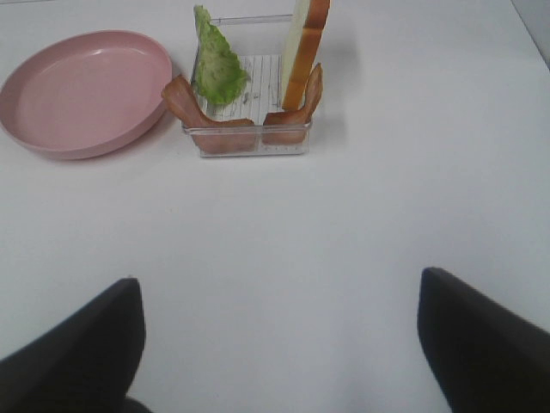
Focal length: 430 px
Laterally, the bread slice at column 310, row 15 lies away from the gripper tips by 4 centimeters right.
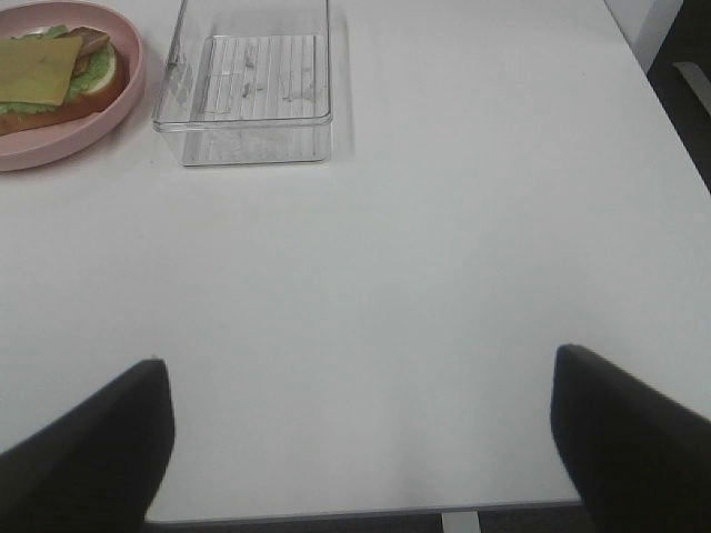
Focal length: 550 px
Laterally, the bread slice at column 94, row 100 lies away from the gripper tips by 21 centimeters left.
